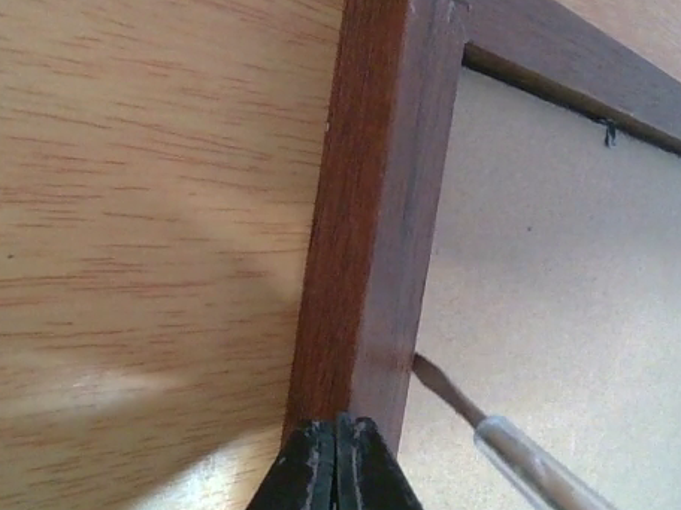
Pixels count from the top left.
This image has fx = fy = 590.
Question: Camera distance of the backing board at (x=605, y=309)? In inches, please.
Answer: Roughly 6 inches.

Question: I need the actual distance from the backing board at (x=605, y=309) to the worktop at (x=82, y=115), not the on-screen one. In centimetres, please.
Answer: Around 14 centimetres.

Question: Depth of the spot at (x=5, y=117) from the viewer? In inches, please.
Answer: 3 inches from the camera.

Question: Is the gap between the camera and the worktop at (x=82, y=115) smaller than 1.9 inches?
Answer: no

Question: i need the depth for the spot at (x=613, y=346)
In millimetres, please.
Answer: 174 millimetres, roughly.

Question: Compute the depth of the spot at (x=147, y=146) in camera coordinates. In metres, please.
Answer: The spot at (x=147, y=146) sits about 0.08 metres away.

